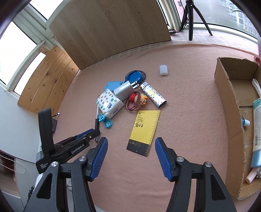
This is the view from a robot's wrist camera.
The Euclidean distance from the yellow ruler card near (144, 131) to the patterned lighter near (153, 95) measures eight centimetres.
From where the picture was taken, the yellow ruler card near (144, 131) is about twenty centimetres away.
The real-world distance between the surface at (205, 88) and the surface at (161, 190) is approximately twenty-three centimetres.
Of the surface at (116, 150) and the surface at (161, 172), the one nearer the lens is the surface at (161, 172).
From where the picture was taken, the patterned lighter near (153, 95) is about twenty-two centimetres away.
Relative to the camera, the surface at (112, 106) sits at a depth of twenty-four centimetres.
As the crow flies, the surface at (112, 106) to the surface at (116, 150) is ten centimetres.
Between the surface at (205, 88) and the surface at (50, 100), the one that lies farther from the camera is the surface at (50, 100).
